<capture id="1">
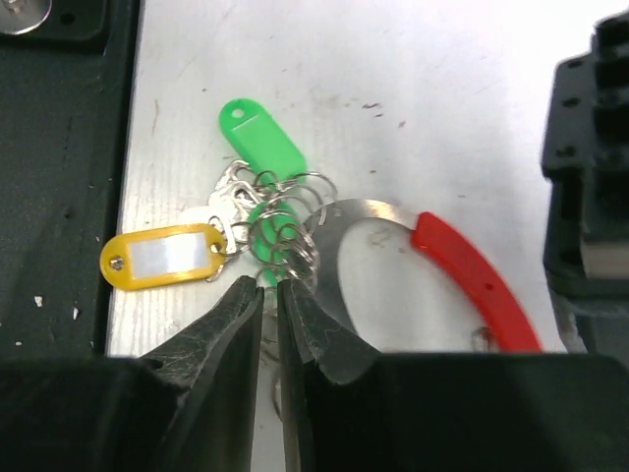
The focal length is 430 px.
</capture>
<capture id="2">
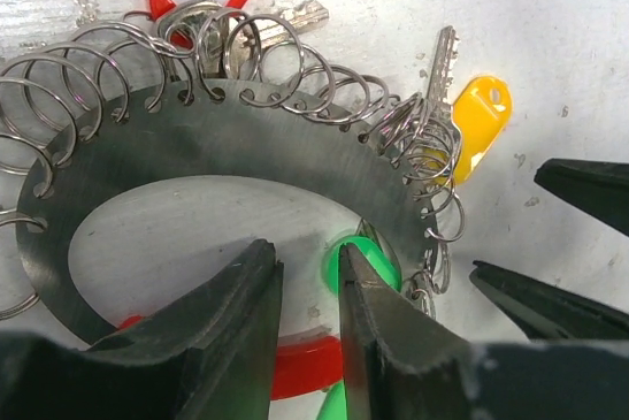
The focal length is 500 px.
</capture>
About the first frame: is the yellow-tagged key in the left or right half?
Left.
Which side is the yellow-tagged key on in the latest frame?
Right.
